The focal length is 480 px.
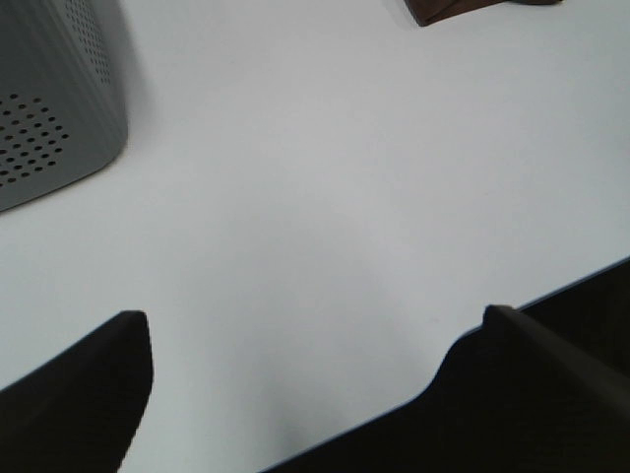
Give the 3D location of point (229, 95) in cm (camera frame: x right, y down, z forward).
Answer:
(-8.0, -11.4, 46.5)

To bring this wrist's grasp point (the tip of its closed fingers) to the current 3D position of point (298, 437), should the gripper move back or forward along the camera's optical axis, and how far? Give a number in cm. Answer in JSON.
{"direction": "forward", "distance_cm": 19.6}

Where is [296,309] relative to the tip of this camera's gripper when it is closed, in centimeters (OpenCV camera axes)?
(-1.2, 3.8, 23.8)

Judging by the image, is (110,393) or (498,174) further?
(498,174)

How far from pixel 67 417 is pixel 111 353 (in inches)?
0.67

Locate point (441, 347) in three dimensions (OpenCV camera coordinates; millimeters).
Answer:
(90, 93, 342)

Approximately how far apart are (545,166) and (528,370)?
35.6 centimetres

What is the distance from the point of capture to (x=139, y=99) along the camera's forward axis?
467 mm

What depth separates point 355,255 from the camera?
0.378 m

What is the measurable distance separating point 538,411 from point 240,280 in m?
0.295

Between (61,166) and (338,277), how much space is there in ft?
0.786

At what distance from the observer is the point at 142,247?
15.31 inches

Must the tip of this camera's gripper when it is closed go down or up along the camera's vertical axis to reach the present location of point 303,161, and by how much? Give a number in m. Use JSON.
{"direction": "up", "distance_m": 0.079}

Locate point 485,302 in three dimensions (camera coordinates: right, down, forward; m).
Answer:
(0.126, 0.063, 0.356)

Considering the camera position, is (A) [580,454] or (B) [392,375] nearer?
(A) [580,454]

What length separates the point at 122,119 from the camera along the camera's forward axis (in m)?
0.433

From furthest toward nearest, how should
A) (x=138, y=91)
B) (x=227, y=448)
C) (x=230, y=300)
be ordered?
(x=138, y=91) → (x=230, y=300) → (x=227, y=448)

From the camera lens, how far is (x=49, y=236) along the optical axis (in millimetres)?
398

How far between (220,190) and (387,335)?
0.597ft

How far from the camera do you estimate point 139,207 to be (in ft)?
1.337

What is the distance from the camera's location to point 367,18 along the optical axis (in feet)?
1.669

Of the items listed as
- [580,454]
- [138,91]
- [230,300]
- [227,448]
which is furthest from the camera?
[138,91]

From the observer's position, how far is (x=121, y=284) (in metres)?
0.374

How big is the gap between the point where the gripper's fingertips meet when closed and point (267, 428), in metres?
0.229

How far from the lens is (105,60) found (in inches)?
17.88

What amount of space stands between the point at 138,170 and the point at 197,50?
15.0 cm
